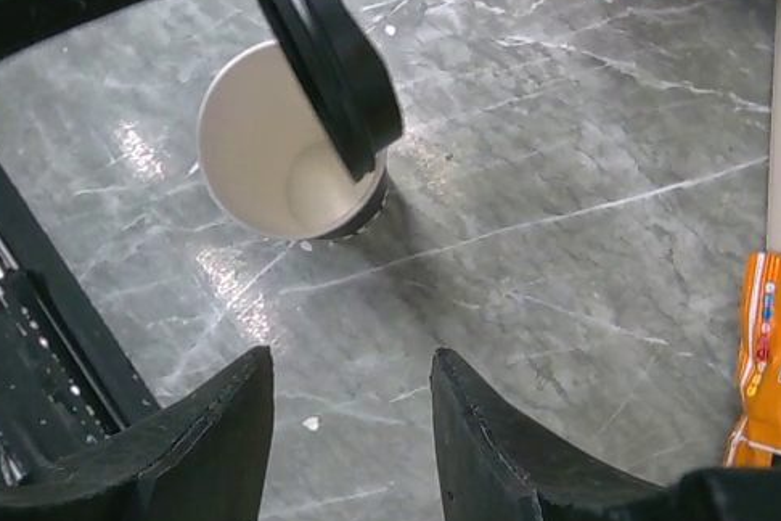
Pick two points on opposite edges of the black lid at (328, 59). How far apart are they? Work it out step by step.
Physical span ≈ 2.3 cm
Opposite edges: (298, 75), (367, 39)
Apparent span = sqrt((367 - 298)^2 + (75 - 39)^2) = 78 px
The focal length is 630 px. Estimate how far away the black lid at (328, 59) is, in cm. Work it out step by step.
Distance from the camera = focal length * physical span / apparent span = 630 * 2.3 / 78 = 18.6 cm
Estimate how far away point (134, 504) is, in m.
0.07
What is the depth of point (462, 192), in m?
0.38
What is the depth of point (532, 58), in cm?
37.5
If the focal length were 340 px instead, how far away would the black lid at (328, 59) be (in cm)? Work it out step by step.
Distance from the camera = focal length * physical span / apparent span = 340 * 2.3 / 78 = 10.0 cm
